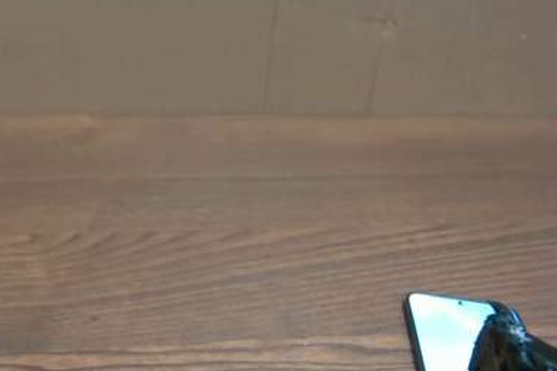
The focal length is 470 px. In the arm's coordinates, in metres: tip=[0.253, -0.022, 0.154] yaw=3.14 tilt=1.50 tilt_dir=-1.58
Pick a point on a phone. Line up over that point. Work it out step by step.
Phone: at (447, 317)
Where the gripper would land: below the image
Error right in the image ≈ 0.173 m
Error up in the image ≈ 0.166 m
Image right, in the arm's axes = (cos(yaw), sin(yaw)) = (cos(3.14), sin(3.14)) = (-1.000, 0.002)
Image up, in the arm's axes = (-sin(yaw), cos(yaw)) = (-0.002, -1.000)
Move = error right · image right + error up · image up = 0.173 · (-1.000, 0.002) + 0.166 · (-0.002, -1.000) = (-0.173, -0.166) m
New position = tip + move = (0.253, -0.022) + (-0.173, -0.166) = (0.080, -0.188) m
Length of the move = √((-0.173)² + (-0.166)²) = 0.240 m
Lined up to begin with (within 0.02 m)? 0.240 ≥ 0.02, so no
